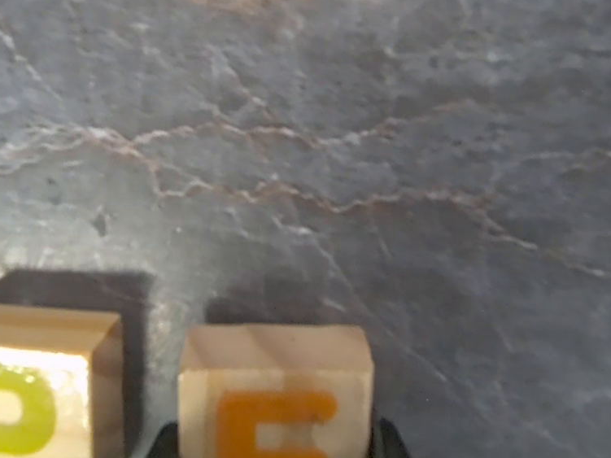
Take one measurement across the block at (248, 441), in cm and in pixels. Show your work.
Actual size ≈ 2.9 cm
Endpoints: (180, 441), (368, 441)
Size in pixels = 368 - 180 = 188 px
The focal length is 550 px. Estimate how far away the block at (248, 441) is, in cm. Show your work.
Distance from the camera = focal length × actual size / size in pixels = 550 × 2.9 / 188 = 8.5 cm
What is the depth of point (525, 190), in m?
0.088
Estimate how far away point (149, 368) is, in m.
0.099
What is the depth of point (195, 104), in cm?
9.1
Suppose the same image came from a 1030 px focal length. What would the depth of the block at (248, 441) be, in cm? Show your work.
Distance from the camera = focal length × actual size / size in pixels = 1030 × 2.9 / 188 = 15.9 cm
